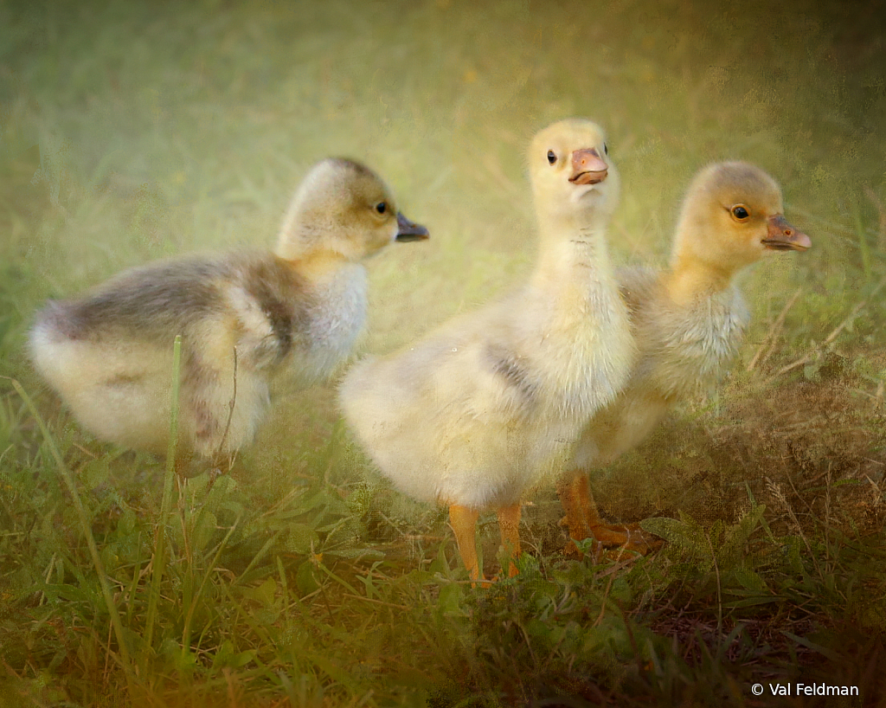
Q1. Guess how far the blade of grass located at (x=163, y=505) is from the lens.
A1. Around 62.8 cm

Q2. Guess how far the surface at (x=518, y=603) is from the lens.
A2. Around 59.2 cm

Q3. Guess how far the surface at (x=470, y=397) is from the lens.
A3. Around 63.4 cm

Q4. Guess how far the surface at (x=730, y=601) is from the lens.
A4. Around 62.4 cm

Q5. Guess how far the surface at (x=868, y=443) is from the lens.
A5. Around 69.1 cm

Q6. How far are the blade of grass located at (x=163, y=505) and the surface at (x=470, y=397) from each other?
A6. Around 14.4 cm

